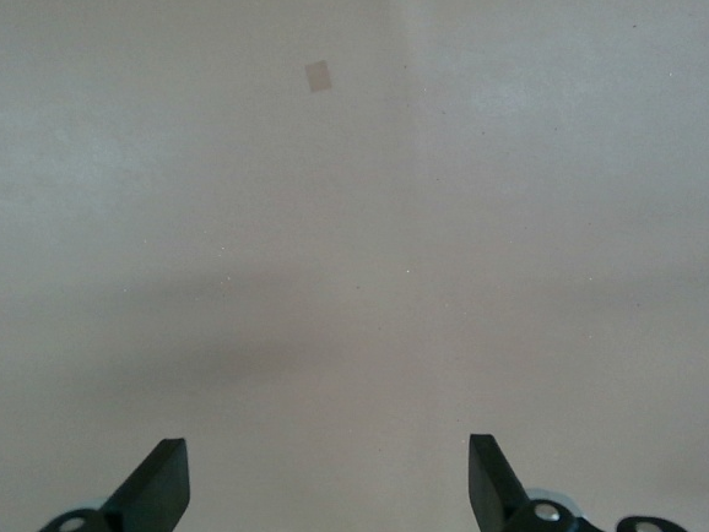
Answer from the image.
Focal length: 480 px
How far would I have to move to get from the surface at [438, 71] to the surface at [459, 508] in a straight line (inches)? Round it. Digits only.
22

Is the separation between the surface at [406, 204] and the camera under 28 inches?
Yep

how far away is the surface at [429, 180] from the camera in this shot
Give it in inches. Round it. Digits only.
21

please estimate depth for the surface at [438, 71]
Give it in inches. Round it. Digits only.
20

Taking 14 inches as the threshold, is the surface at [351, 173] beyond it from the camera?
Yep

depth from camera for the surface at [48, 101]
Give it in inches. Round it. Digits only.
21

